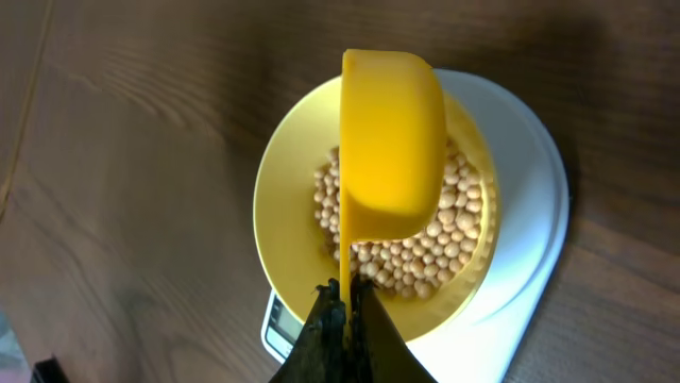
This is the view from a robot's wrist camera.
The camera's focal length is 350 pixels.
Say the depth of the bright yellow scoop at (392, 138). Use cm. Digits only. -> 9
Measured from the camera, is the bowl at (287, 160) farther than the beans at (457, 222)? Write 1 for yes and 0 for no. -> 1
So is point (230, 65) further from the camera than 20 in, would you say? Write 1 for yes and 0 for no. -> 0
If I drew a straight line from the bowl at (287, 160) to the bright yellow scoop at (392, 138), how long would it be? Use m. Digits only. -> 0.10
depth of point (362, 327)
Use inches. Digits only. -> 3
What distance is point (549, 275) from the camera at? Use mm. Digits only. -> 178
